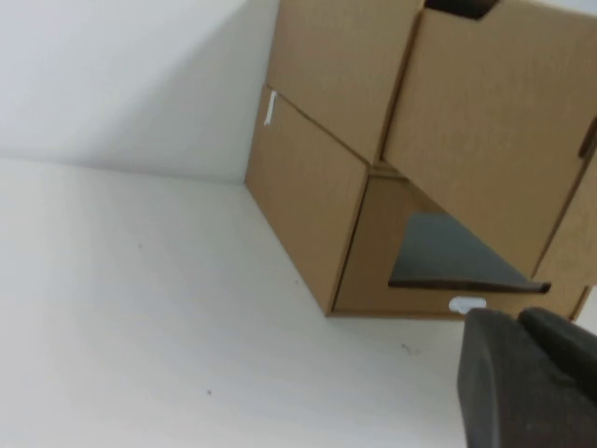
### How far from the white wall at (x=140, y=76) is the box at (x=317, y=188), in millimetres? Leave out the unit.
275

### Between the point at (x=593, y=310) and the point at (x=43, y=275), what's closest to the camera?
point at (x=43, y=275)

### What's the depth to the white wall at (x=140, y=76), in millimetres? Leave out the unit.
657

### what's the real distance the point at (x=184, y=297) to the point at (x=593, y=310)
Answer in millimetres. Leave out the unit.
423

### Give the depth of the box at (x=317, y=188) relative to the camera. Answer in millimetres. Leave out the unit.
527

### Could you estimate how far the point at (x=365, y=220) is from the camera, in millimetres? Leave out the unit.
461

